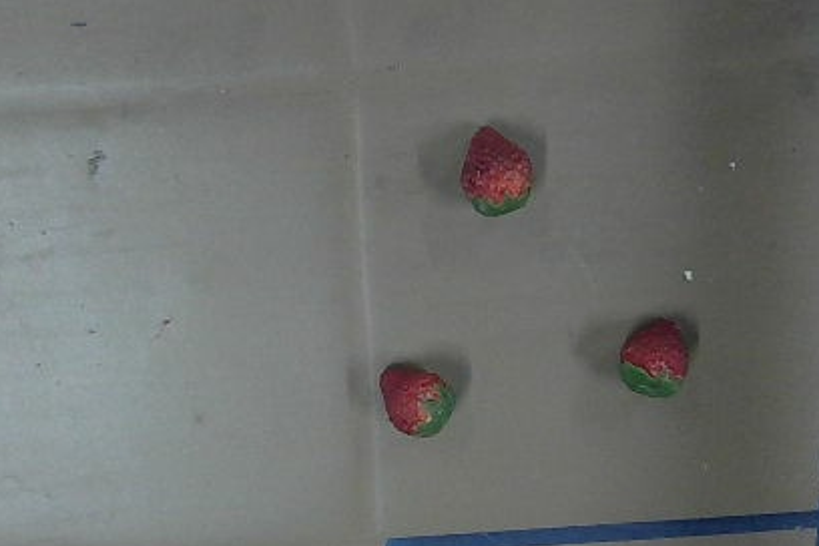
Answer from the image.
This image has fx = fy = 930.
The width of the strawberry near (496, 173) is 3.1 cm.
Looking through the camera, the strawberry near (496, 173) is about 40.4 cm away.
